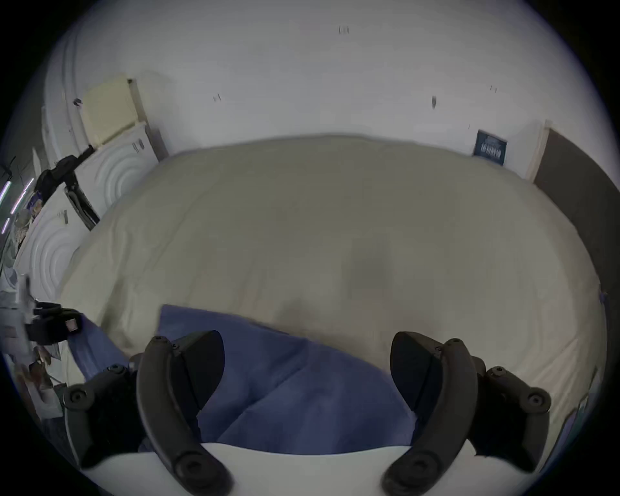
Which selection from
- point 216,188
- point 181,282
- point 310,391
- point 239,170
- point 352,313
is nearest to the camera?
point 310,391

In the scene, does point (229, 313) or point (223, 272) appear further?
point (223, 272)

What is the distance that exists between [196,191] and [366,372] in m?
0.500

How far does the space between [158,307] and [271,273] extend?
171 millimetres

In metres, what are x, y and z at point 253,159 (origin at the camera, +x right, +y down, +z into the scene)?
(-0.171, -0.266, 0.492)

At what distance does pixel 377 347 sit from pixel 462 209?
291 millimetres

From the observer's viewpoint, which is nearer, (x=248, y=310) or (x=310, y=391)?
(x=310, y=391)

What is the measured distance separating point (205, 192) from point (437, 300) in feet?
1.602

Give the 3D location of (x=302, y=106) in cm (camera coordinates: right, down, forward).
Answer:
(-3.0, -58.0, 60.2)

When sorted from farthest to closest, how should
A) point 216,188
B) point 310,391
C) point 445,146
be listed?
point 445,146
point 216,188
point 310,391

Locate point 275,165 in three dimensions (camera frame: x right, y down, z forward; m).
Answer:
(-0.087, -0.211, 0.431)

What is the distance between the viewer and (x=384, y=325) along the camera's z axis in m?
0.153

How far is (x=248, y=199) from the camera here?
328 mm

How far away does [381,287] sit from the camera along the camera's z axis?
0.181 meters

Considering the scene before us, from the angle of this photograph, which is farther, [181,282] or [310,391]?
[181,282]

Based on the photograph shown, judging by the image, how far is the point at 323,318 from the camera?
16.7 cm

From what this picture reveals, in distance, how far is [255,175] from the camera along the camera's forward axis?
0.405 m

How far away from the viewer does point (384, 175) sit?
34.4 cm

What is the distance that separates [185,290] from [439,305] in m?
0.303

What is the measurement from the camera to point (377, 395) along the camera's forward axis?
111 mm

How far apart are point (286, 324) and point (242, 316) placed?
0.160 feet

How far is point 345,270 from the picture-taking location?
0.201 m

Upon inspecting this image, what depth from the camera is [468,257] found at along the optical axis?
0.187 metres
